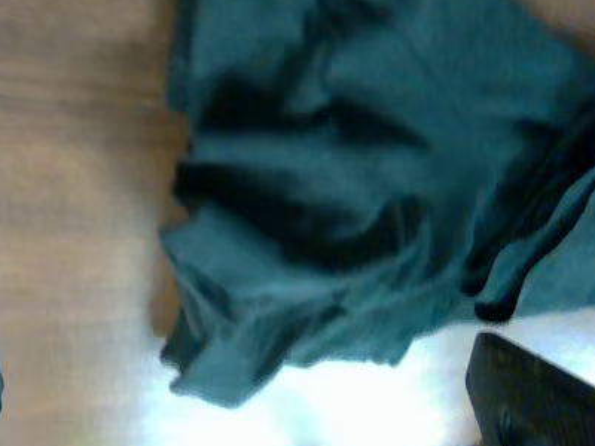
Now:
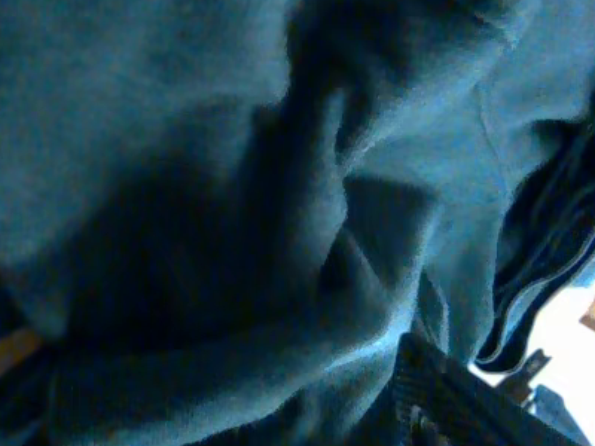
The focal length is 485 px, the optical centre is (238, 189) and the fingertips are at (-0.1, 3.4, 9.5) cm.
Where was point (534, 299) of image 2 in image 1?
[527, 259]
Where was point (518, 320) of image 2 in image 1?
[510, 275]
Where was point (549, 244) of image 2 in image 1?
[531, 214]
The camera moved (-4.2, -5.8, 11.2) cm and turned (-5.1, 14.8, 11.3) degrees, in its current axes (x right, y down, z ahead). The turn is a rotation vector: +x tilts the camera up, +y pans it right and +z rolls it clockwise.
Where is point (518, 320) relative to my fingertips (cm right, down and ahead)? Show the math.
Same point in image 1: (510, 275)
Lens distortion: small
Corrected for the turn = (510, 275) rotated by (5.1, -14.8, -11.3) degrees = (369, 187)
Parallax in x = 369 − 518 = -149 px
Pixels from centre = 369 − 238 = 131 px
Depth = (focal length × move right − pixels from centre × move ahead) ÷ parallax = (485 × (-4.2) − 131 × 11.2) ÷ (-149) = (-2037 − 1467.2) ÷ (-149) = -3504.2 ÷ (-149) = 23.5 cm
Right of the camera ≈ 13.7 cm
Down from the camera ≈ 6.4 cm
Offset = (right, down, depth) − fingertips = (13.7, 6.4, 23.5) − (-0.1, 3.4, 9.5) = (13.8, 3.0, 14.0) cm
Between the fingers? no
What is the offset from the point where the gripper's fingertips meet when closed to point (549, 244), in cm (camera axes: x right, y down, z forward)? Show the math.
Same point in image 1: (531, 214)
Lens distortion: small
Corrected for the turn = (531, 214) rotated by (5.1, -14.8, -11.3) degrees = (377, 130)
Parallax in x = 377 − 549 = -172 px
Pixels from centre = 377 − 238 = 139 px
Depth = (focal length × move right − pixels from centre × move ahead) ÷ parallax = (485 × (-4.2) − 139 × 11.2) ÷ (-172) = (-2037 − 1556.8) ÷ (-172) = -3593.8 ÷ (-172) = 20.9 cm
Right of the camera ≈ 13.6 cm
Down from the camera ≈ 2.4 cm
Offset = (right, down, depth) − fingertips = (13.6, 2.4, 20.9) − (-0.1, 3.4, 9.5) = (13.7, -1.0, 11.4) cm
Between the fingers? no
